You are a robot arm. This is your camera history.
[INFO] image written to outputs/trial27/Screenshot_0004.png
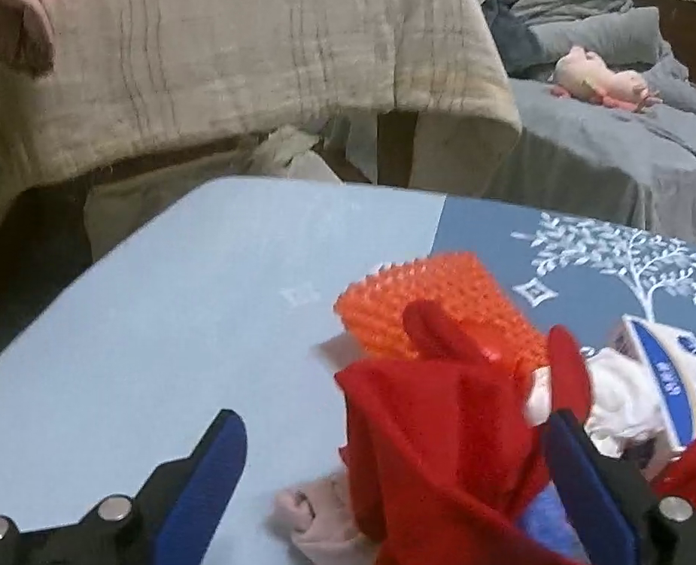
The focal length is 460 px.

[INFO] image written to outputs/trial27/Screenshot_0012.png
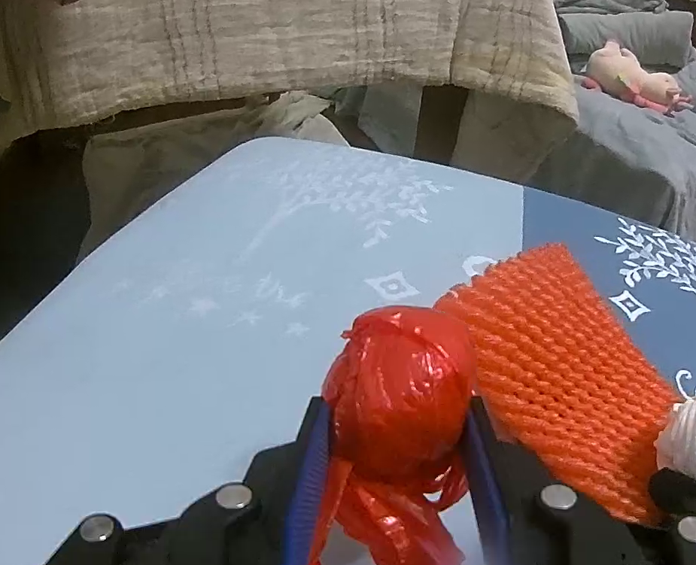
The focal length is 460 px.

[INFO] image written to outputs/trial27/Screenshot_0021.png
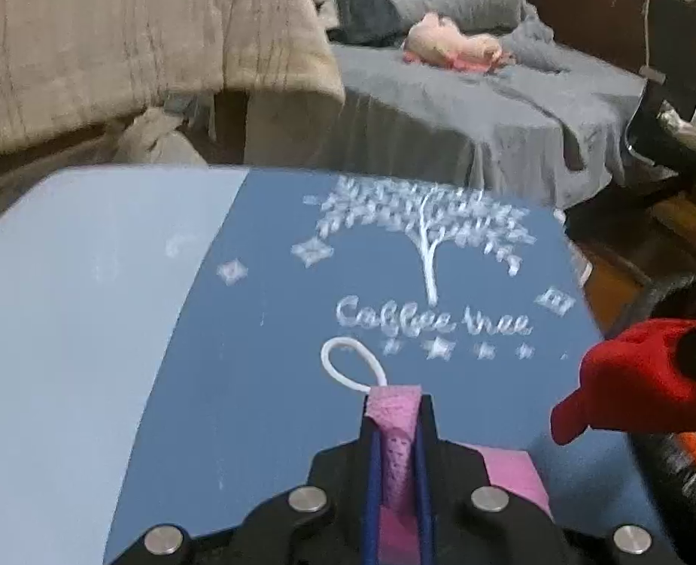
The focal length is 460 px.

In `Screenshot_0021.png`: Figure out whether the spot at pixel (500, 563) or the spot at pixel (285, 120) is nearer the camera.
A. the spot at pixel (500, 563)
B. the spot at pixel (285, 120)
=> A
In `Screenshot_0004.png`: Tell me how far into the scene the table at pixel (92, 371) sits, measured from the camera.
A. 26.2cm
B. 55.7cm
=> A
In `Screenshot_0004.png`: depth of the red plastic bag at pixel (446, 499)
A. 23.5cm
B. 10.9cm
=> B
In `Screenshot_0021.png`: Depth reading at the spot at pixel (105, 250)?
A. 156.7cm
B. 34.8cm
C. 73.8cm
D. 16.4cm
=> B
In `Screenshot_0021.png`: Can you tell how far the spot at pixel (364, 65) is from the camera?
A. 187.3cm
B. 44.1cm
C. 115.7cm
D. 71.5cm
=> C
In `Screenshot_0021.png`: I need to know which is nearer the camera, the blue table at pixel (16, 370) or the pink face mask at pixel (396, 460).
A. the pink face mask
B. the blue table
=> A
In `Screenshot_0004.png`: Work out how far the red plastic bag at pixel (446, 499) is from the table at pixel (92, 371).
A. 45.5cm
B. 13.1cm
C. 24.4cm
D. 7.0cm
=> C
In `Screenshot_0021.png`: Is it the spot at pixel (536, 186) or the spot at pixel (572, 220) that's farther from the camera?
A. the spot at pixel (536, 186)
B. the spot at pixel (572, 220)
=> B
